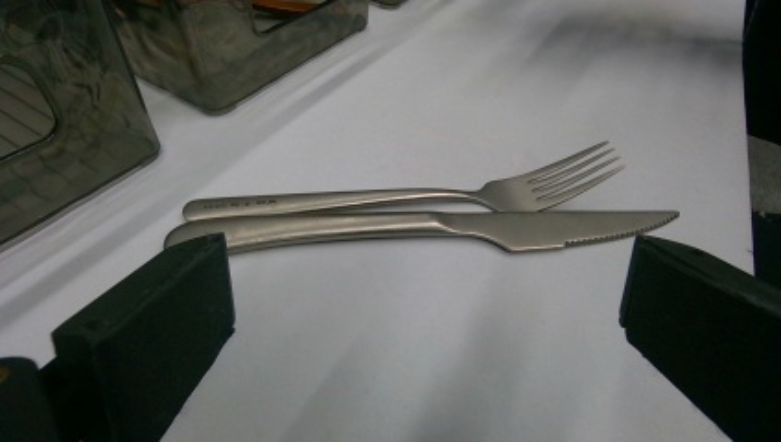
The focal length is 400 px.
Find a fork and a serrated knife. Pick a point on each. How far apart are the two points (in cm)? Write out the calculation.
Fork: at (529, 192), depth: about 19.7 cm
Serrated knife: at (524, 232), depth: about 17.6 cm
Gap across the image: about 2.2 cm
Depth gap = 19.7 - 17.6 = 2.1 cm
Distance = sqrt(gap across the image^2 + depth gap^2) = sqrt(2.2^2 + 2.1^2) = 3.0 cm
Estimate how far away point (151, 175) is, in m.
0.18
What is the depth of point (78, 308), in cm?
13.8
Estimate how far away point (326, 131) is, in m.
0.22
